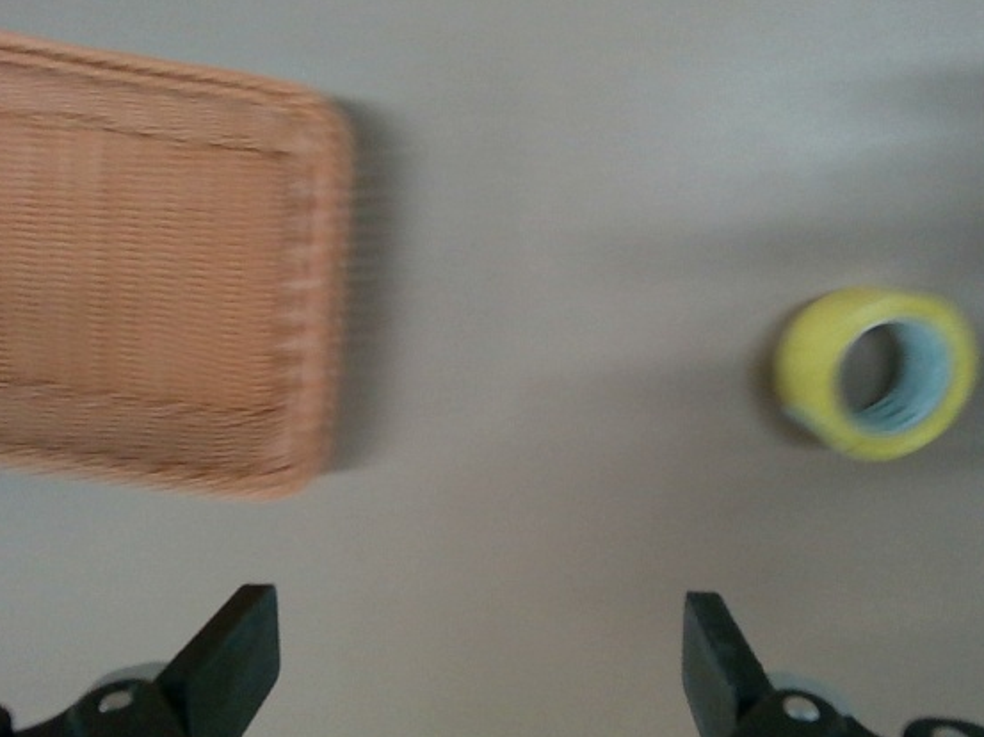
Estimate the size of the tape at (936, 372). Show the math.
Real size: about 11.0 cm
Edge pixels: (864, 458), (885, 290)
Size in the image = sqrt((885 - 864)^2 + (458 - 290)^2) = 169 px
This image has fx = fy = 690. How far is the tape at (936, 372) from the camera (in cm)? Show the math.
Distance = focal length * real size / size in the image = 690 * 11.0 / 169 = 44.9 cm
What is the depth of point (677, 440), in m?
0.49
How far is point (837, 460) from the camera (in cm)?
49.6
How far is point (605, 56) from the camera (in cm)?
43.3
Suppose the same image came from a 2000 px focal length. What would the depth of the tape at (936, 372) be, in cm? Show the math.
Distance = focal length * real size / size in the image = 2000 * 11.0 / 169 = 130.2 cm
